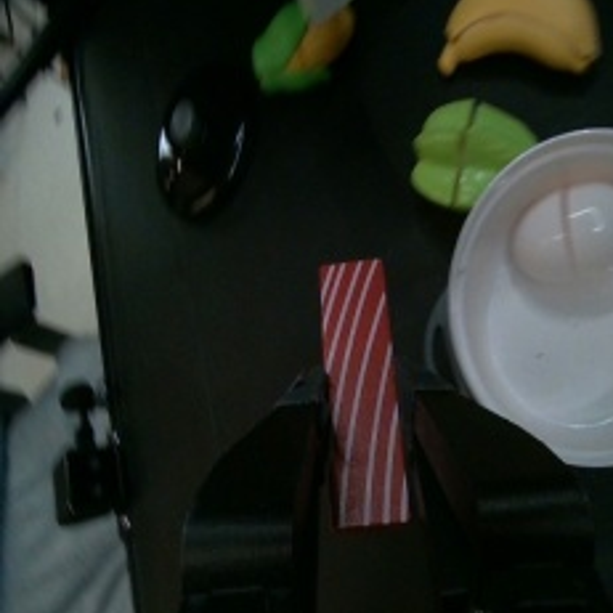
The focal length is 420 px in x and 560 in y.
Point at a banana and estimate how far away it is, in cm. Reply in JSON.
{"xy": [555, 30], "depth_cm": 23.9}
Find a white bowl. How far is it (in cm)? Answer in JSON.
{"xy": [563, 330], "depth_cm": 23.0}
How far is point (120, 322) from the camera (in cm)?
42.8
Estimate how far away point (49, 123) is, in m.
1.987
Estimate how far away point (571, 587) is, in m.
0.069
